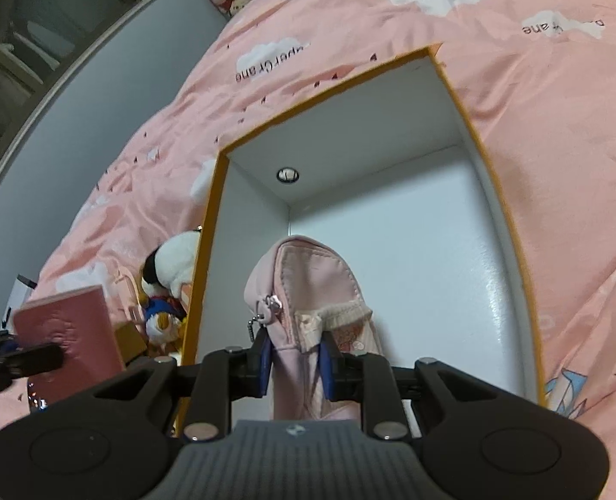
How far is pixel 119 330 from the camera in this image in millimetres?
345

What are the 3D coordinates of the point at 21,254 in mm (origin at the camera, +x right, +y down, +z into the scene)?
(-1283, 2, 1023)

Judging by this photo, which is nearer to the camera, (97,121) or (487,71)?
(487,71)

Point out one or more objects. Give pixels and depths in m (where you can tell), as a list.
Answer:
- open box (492, 213)
- bed (539, 114): 0.207 m
- pink pouch (302, 282): 0.153 m

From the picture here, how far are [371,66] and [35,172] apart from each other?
148.1cm

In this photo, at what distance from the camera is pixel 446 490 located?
0.122 feet

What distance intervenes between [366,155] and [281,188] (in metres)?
0.099

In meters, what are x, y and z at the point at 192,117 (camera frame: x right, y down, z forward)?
(-0.238, -0.280, 0.607)

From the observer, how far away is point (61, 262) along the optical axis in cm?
47.3

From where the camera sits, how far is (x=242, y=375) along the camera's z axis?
94mm

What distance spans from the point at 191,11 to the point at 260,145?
2.048 meters

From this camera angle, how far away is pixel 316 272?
160 millimetres

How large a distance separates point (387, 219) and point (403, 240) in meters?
0.029

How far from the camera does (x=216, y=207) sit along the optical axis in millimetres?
288

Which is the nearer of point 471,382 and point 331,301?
point 471,382

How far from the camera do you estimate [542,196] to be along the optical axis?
194mm

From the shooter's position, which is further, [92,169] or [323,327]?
[92,169]

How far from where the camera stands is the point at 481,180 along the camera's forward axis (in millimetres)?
240
